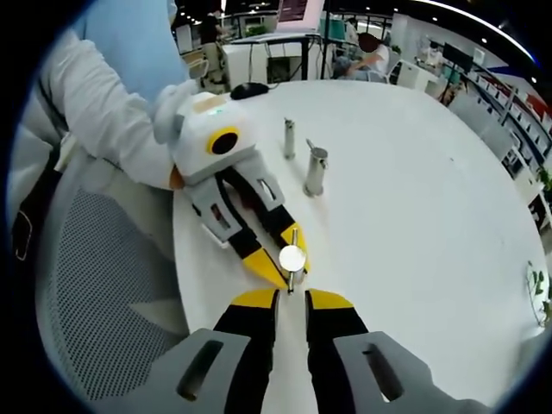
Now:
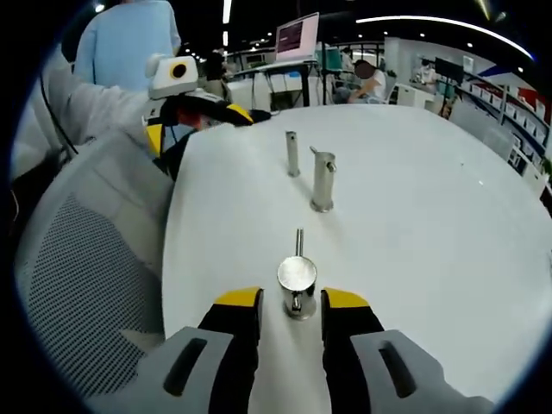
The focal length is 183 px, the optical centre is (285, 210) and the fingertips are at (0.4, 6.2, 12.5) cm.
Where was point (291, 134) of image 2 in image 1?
[289, 123]
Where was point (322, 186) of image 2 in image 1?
[314, 174]
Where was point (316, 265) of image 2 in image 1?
[307, 251]
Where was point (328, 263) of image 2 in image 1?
[316, 245]
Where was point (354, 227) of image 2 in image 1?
[340, 213]
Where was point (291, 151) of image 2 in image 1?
[288, 137]
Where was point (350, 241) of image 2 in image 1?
[335, 227]
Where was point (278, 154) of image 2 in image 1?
[275, 136]
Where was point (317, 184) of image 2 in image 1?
[311, 172]
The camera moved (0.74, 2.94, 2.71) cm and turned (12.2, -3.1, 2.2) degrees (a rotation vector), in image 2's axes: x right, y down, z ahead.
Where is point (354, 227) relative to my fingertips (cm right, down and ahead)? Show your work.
Match in image 1: (340, 213)
Lens distortion: small
Corrected for the turn = (340, 213) rotated by (-12.2, 3.1, -2.2) degrees = (353, 251)
Shift in y = 251 - 227 = 24 px
Pixels from centre = 251 - 210 = 41 px
Depth = (focal length · move down - pixels from centre · move ahead) / shift = (183 · 2.94 - 41 · 2.71) / 24 = (538.02 - 111.11) / 24 = 426.91 / 24 = 17.8 cm
Right of the camera ≈ 7.1 cm
Down from the camera ≈ 1.8 cm
From the fingertips = (right, down, depth) - fingertips = (7.1, 1.8, 17.8) - (0.4, 6.2, 12.5) = (6.7, -4.4, 5.3) cm
Would closing now pinch that exact spot? no
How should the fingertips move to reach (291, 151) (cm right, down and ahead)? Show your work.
Match in image 1: (288, 137)
Lens distortion: small
Corrected for the turn = (288, 137) rotated by (-12.2, 3.1, -2.2) degrees = (296, 179)
Shift in y = 179 - 151 = 28 px
Pixels from centre = 179 - 210 = -31 px
Depth = (focal length · move down - pixels from centre · move ahead) / shift = (183 · 2.94 - (-31) · 2.71) / 28 = (538.02 - (-84.01)) / 28 = 622.03 / 28 = 22.2 cm
Right of the camera ≈ 0.7 cm
Down from the camera ≈ -7.4 cm
From the fingertips = (right, down, depth) - fingertips = (0.7, -7.4, 22.2) - (0.4, 6.2, 12.5) = (0.3, -13.6, 9.7) cm
Would closing now pinch that exact spot? no
